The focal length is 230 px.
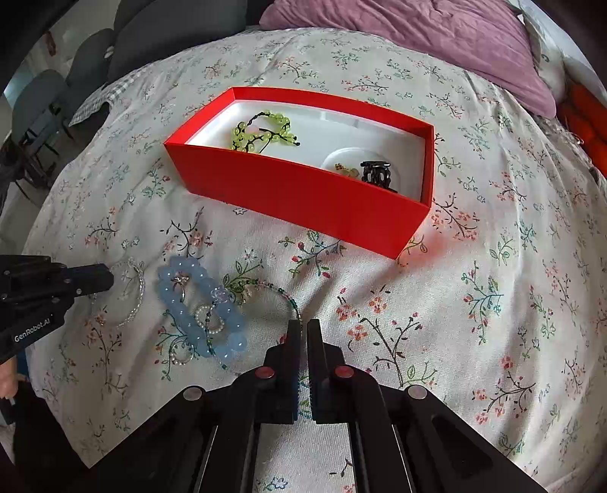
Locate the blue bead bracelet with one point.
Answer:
(190, 300)

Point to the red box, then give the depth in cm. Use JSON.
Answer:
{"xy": [304, 190], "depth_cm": 12.6}

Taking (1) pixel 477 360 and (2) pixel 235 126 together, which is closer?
(1) pixel 477 360

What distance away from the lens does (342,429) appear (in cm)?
10.5

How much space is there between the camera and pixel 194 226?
0.17 meters

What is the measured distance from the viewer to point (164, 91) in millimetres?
308

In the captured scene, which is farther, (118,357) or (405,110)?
(405,110)

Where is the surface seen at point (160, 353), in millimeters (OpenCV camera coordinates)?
(-97, 58, 128)

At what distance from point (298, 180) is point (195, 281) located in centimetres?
9.6

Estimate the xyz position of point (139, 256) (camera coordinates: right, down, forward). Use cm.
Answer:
(-13.7, -0.8, 15.8)

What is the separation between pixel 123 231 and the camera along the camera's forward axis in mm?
166

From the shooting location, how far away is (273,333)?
135mm

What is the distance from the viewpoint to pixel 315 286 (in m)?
0.14

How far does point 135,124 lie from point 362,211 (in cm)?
38.5

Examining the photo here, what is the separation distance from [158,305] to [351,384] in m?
0.14

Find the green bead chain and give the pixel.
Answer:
[292, 300]

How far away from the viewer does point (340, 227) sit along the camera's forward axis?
5.68 inches

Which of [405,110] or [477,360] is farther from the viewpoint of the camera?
[405,110]

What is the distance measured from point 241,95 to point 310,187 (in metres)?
0.14

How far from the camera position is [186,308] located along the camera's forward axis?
142mm
